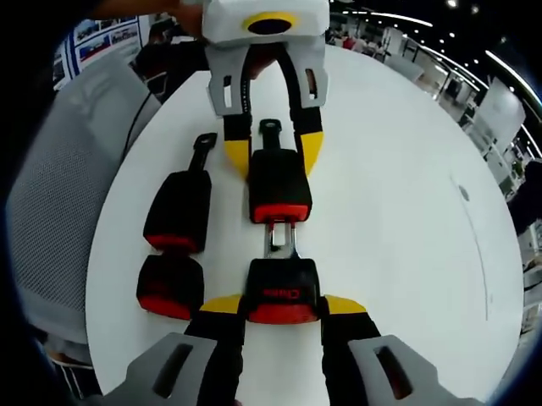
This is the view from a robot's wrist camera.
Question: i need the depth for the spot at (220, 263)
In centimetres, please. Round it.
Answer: Roughly 14 centimetres.

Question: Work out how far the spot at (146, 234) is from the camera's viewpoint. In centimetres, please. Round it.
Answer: Estimated at 12 centimetres.

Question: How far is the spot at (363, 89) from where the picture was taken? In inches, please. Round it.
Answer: It's 15 inches away.

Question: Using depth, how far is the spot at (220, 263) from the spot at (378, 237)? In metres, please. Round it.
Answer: roughly 0.16 metres

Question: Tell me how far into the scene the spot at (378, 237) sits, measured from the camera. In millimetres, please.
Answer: Estimated at 165 millimetres.

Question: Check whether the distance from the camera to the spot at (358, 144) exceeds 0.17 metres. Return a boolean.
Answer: True

